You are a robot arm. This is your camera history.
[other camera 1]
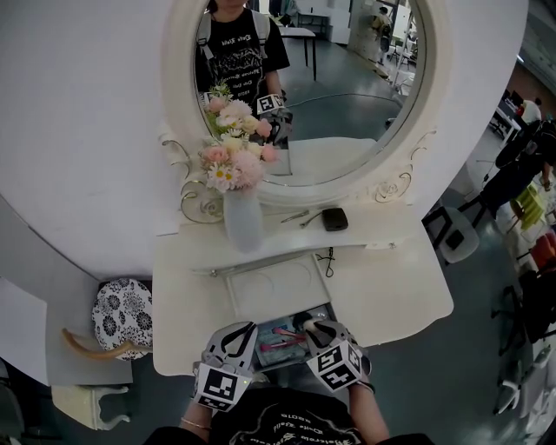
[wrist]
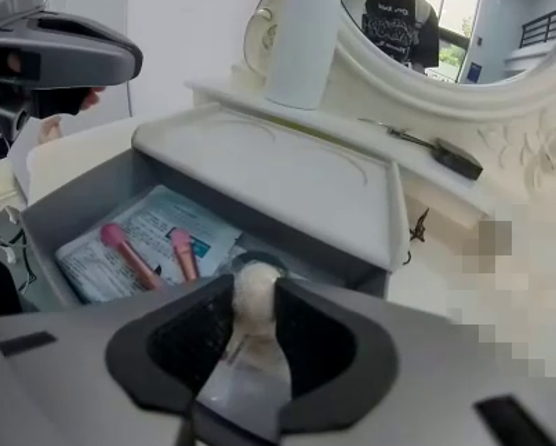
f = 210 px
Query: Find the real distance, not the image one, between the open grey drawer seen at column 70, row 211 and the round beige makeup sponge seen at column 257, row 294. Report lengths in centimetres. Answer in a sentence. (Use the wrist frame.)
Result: It's about 16.4 cm.
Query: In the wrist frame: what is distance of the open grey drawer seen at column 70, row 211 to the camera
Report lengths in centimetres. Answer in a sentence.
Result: I'd estimate 12.6 cm.
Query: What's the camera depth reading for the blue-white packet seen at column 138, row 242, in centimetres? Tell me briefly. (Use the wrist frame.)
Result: 15.6 cm.
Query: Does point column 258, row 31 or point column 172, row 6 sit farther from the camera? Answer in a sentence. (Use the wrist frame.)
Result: I'd go with point column 172, row 6.
